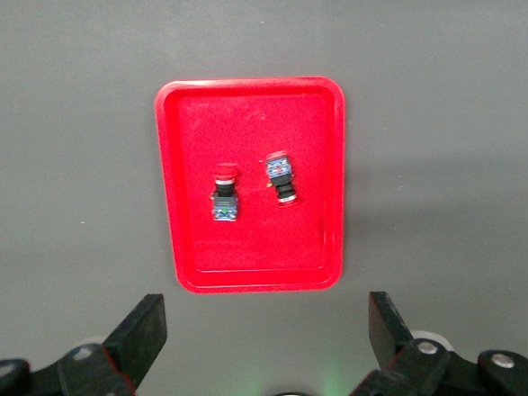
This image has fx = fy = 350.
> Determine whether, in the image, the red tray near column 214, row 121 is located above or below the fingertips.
above
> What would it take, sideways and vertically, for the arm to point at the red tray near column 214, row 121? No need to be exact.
10 centimetres to the left / 12 centimetres up
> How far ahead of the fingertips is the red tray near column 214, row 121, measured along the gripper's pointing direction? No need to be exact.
approximately 36 centimetres
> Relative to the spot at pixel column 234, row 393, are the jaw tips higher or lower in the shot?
higher
